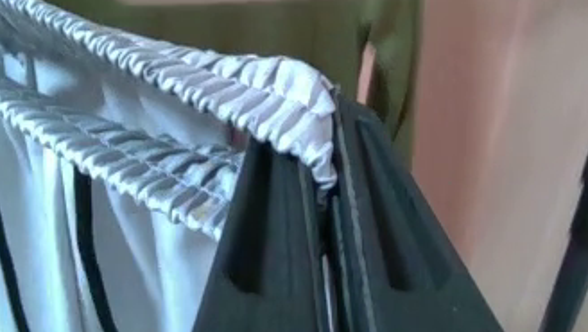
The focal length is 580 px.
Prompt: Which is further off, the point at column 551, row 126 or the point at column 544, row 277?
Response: point at column 544, row 277

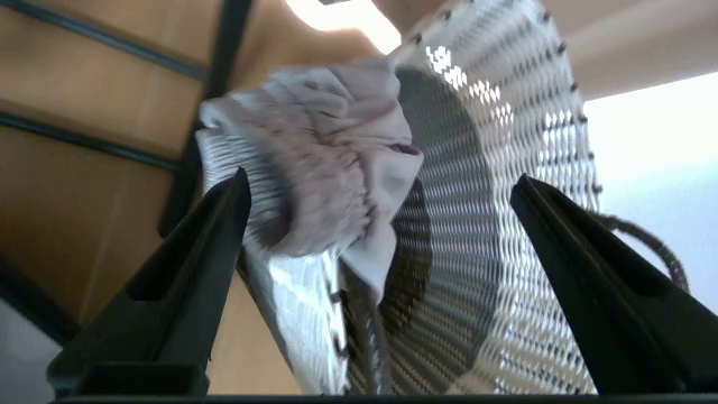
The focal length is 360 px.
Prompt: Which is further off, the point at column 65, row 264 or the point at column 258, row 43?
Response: point at column 258, row 43

